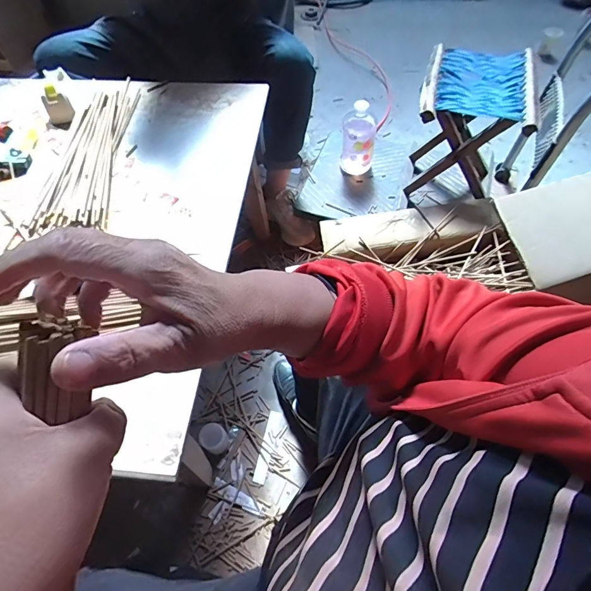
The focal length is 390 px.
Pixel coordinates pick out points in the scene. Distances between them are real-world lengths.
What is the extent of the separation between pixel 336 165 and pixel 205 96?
0.454m

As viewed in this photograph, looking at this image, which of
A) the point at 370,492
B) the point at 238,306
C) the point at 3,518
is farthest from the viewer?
the point at 370,492

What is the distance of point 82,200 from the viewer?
2.120ft

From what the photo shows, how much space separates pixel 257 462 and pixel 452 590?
724mm

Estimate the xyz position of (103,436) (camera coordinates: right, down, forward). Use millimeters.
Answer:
(-87, 64, 176)

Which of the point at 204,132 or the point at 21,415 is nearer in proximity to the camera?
the point at 21,415

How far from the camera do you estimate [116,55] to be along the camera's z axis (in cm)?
96.1

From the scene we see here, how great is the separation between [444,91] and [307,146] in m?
0.507

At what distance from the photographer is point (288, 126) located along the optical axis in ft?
3.162

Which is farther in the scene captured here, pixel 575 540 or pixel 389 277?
pixel 389 277

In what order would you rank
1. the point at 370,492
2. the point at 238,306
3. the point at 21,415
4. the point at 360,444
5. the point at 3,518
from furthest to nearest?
the point at 360,444 > the point at 370,492 > the point at 238,306 > the point at 21,415 > the point at 3,518

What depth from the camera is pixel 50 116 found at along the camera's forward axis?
769 mm

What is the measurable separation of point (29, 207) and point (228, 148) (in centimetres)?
35.7

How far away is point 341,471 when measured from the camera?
0.923 feet

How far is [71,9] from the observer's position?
1801 mm

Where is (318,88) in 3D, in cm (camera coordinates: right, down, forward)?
(9.4, -84.7, 157.5)

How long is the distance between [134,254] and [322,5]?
7.388 feet

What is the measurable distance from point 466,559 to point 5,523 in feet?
0.616

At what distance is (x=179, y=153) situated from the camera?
2.386ft

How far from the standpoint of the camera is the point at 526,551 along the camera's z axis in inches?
6.44

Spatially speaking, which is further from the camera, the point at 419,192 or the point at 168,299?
the point at 419,192

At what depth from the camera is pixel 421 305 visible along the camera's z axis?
0.990 ft

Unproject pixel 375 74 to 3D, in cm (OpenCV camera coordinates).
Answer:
(33.5, -92.9, 161.8)
